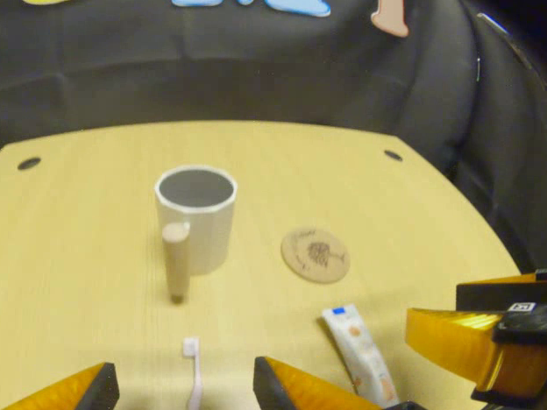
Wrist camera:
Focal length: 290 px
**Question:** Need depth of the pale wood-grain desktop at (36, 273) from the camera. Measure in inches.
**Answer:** About 9.4 in.

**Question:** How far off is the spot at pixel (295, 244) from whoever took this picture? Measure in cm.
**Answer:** Approximately 36.8 cm.

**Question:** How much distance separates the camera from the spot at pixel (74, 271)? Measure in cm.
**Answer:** I'd estimate 25.9 cm.

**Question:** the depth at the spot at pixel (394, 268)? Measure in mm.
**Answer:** 379 mm or so.

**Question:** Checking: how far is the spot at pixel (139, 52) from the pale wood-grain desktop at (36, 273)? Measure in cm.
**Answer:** About 60.0 cm.

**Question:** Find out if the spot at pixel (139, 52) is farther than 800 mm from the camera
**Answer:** no

